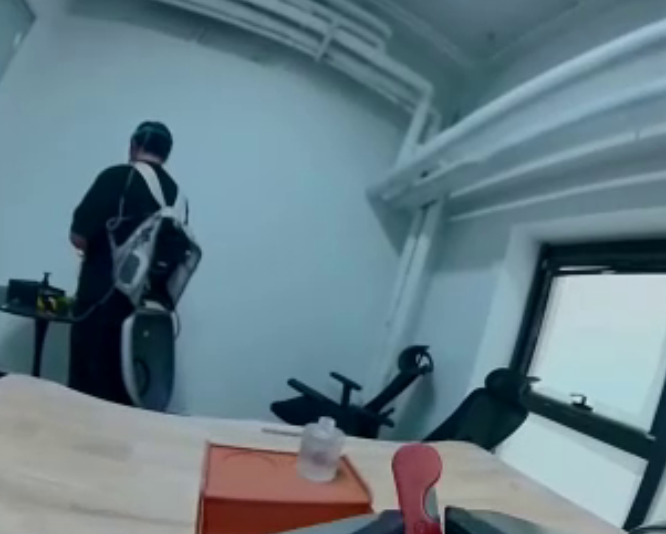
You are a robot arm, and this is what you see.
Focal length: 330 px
**Question:** I'd like the distance from the camera to the surface at [428, 302]. Report lengths in m. Leave out the unit.
**Answer:** 2.16

**Question:** How far away from the viewer does the surface at [512, 348] sit? Report lengths in m. Leave out the unit.
**Answer:** 1.59

**Question:** Give me the depth of the surface at [620, 300]. Report lengths in m. Leave out the unit.
**Answer:** 1.18

**Question:** what depth is the surface at [649, 402] at
Report lengths in m. Leave out the unit.
**Answer:** 0.88

**Question:** Check which of the surface at [368, 317] and the surface at [346, 450] is farther from the camera.
**Answer:** surface at [368, 317]

